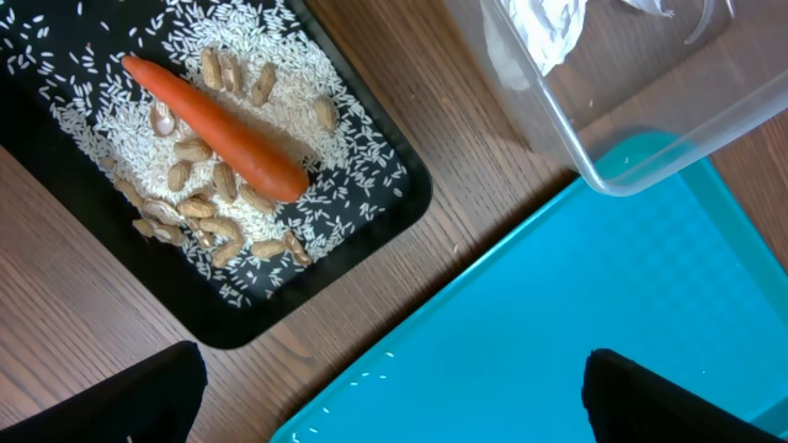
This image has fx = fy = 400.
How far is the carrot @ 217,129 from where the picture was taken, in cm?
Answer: ~24.5 centimeters
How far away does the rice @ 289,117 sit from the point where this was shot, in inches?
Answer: ~10.3 inches
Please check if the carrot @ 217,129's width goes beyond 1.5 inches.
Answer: no
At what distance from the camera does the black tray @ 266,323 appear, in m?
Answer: ~0.283 meters
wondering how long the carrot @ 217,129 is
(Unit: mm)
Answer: ~124 millimeters
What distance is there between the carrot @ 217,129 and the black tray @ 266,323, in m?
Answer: ~0.135 meters
